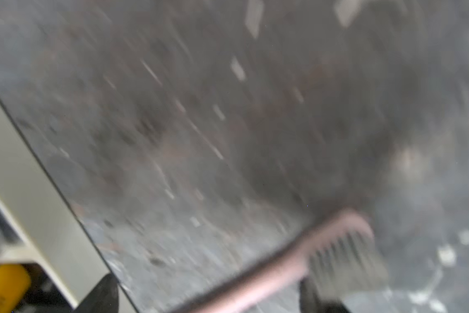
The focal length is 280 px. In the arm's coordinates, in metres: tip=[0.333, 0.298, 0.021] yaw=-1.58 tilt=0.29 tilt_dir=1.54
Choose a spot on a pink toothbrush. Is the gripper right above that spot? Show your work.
Pink toothbrush: pixel (245, 292)
Spot straight below the gripper: (224, 261)
Error right in the image ≈ 0.008 m
Error up in the image ≈ -0.014 m
Image right, in the arm's axes = (cos(yaw), sin(yaw)) = (cos(-1.58), sin(-1.58)) = (-0.009, -1.000)
Image up, in the arm's axes = (-sin(yaw), cos(yaw)) = (1.000, -0.009)
Move = error right · image right + error up · image up = 0.008 · (-0.009, -1.000) + (-0.014) · (1.000, -0.009) = (-0.014, -0.008) m
Goal = tip + move = (0.333, 0.298) + (-0.014, -0.008) = (0.319, 0.290) m
Length of the move = √((-0.014)² + (-0.008)²) = 0.016 m
Lined up (within 0.02 m)? 0.016 < 0.02, so yes
